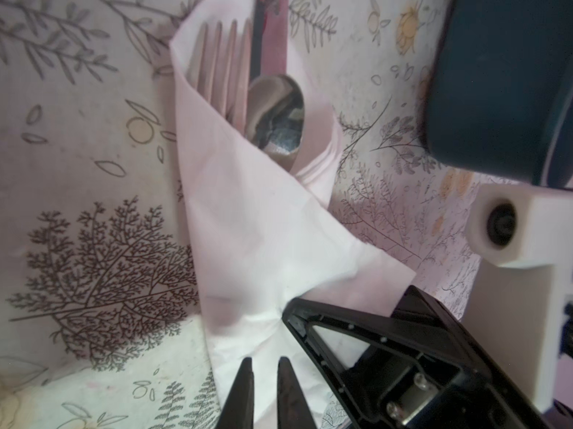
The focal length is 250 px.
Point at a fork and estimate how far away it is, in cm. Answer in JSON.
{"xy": [217, 81], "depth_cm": 8.3}
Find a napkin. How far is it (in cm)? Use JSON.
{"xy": [278, 219], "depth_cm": 9.8}
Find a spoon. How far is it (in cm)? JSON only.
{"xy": [281, 131], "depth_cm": 9.7}
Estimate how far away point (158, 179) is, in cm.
8.4
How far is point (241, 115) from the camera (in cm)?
8.8
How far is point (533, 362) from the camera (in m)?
0.10
